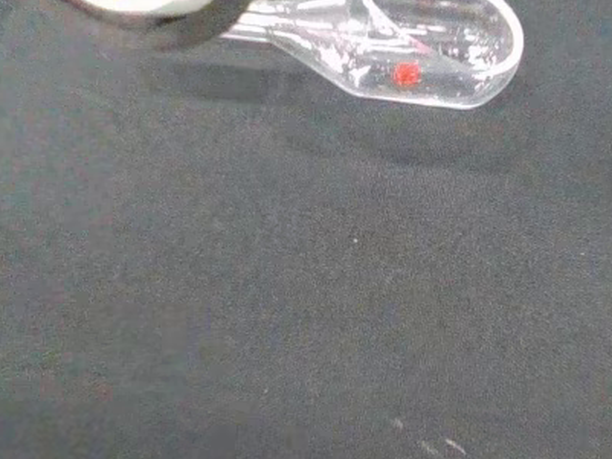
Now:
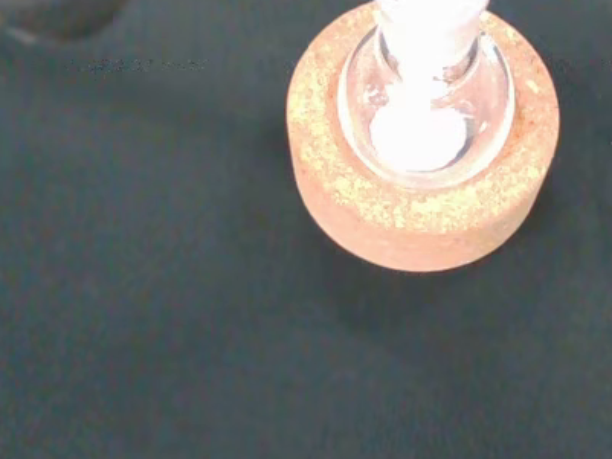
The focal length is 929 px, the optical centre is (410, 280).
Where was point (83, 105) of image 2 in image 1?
out of view
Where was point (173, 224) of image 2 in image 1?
out of view
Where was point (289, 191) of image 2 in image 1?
out of view
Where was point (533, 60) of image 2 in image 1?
out of view
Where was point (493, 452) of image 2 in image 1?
out of view
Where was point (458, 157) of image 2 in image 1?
out of view
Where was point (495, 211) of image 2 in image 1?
out of view
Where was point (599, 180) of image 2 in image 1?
out of view
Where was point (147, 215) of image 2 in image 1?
out of view
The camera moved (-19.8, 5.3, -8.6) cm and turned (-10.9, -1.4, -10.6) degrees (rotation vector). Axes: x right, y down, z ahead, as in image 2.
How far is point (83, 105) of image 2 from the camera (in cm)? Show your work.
Same point in image 1: out of view, so can't triangulate
Estimated depth ≈ 29.0 cm
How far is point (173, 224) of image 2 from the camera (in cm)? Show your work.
Same point in image 1: out of view, so can't triangulate
Estimated depth ≈ 27.9 cm
